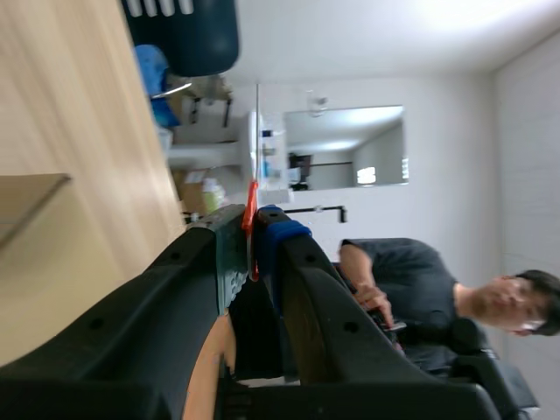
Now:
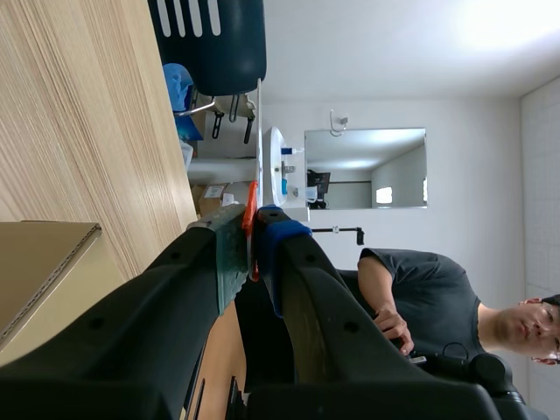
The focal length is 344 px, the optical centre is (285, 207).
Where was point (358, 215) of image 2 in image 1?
[340, 194]
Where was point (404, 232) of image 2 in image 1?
[386, 209]
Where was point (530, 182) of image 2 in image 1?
[505, 156]
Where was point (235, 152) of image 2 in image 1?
[215, 137]
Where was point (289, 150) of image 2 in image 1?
[269, 133]
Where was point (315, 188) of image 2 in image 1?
[296, 170]
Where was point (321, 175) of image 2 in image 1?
[302, 158]
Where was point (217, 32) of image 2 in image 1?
[189, 11]
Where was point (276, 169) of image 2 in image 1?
[257, 152]
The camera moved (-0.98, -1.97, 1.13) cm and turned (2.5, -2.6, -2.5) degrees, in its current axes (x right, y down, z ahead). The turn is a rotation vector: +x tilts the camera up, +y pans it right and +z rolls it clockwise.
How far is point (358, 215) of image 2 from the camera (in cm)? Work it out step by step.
Match in image 1: (340, 194)
Lens distortion: small
With the camera's turn undone = (340, 194) rotated by (-2.5, 2.6, 2.5) degrees = (356, 212)
Disparity in y = 212 − 215 = -3 px, too small to triangulate
Estimated depth ≈ 275.7 cm
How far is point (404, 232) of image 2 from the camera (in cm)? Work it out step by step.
Match in image 1: (386, 209)
Lens distortion: small
With the camera's turn undone = (386, 209) rotated by (-2.5, 2.6, 2.5) degrees = (403, 229)
Disparity in y = 229 − 232 = -3 px, too small to triangulate
Estimated depth ≈ 272.5 cm
